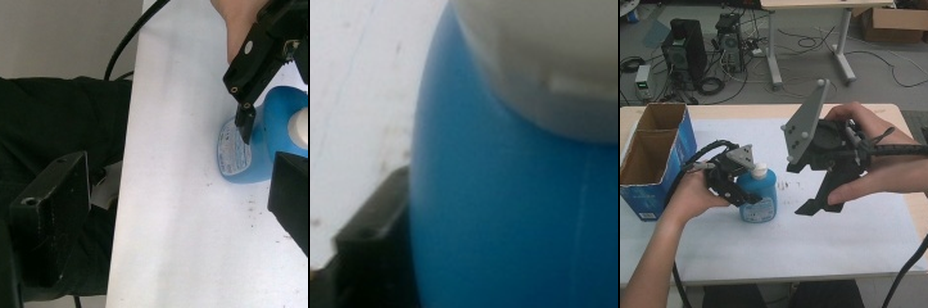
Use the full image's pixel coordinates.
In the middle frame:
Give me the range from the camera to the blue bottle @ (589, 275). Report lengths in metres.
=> 0.045 m
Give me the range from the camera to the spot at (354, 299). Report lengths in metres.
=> 0.070 m
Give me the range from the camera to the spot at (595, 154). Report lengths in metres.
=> 0.046 m
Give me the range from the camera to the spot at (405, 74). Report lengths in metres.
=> 0.263 m
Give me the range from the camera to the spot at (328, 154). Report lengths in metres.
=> 0.253 m
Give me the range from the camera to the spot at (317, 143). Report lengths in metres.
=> 0.257 m
